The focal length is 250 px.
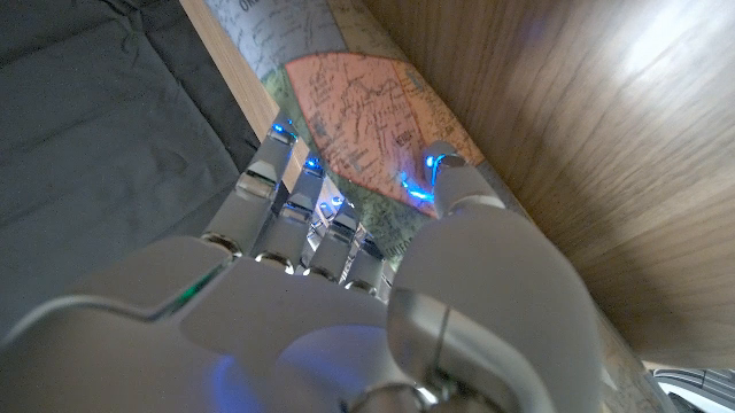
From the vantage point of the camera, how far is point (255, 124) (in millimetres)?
483

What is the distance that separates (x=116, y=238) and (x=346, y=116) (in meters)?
0.776

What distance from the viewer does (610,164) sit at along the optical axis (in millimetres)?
142

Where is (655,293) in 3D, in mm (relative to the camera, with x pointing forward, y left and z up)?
(174, -200, -51)

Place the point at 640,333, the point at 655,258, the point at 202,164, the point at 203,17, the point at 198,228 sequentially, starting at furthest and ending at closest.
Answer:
the point at 198,228, the point at 202,164, the point at 203,17, the point at 640,333, the point at 655,258

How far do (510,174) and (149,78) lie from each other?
0.655 metres

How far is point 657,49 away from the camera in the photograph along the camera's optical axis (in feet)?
0.340

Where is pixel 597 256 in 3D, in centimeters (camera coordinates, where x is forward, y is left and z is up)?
(18.5, -17.1, -2.9)

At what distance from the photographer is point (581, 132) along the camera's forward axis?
5.51 inches

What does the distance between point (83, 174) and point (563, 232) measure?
31.20 inches

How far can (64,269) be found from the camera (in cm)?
57.3

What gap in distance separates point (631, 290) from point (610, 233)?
55mm

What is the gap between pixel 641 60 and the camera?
108 mm

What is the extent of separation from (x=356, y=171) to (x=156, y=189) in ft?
2.336

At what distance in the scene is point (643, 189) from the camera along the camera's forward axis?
139mm

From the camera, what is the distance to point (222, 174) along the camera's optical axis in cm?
71.5

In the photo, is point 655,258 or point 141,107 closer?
point 655,258

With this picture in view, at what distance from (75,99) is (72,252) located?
0.325m

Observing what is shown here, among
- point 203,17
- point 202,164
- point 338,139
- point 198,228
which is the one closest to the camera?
point 338,139

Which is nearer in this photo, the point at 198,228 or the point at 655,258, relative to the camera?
the point at 655,258

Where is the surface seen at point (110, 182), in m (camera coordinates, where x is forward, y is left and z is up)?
(0.555, 0.549, 0.060)

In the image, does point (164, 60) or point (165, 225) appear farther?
point (165, 225)

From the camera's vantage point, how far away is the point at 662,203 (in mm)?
138
